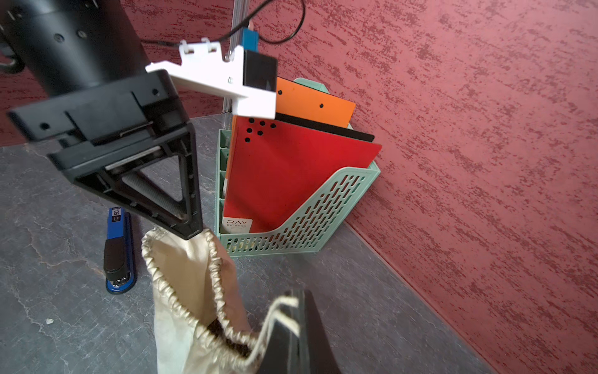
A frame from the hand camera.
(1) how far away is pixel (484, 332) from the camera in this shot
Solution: 50.7 centimeters
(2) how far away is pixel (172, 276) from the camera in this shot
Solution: 15.5 centimeters
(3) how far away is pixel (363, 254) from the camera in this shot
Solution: 59.1 centimeters
